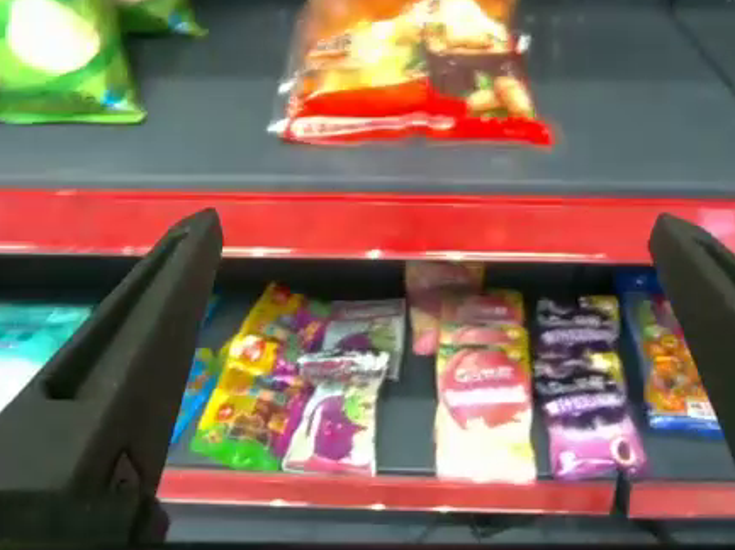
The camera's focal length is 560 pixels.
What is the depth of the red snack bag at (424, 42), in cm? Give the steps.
True size ≈ 14.9 cm
Opposite edges: (295, 41), (519, 43)
Size in pixels = √((519 − 295)² + (43 − 41)²) = 224 px
Depth = focal length × true size / size in pixels = 560 × 14.9 / 224 = 37.2 cm
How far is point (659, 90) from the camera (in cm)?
41.7
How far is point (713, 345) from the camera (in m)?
0.102
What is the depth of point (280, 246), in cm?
33.6
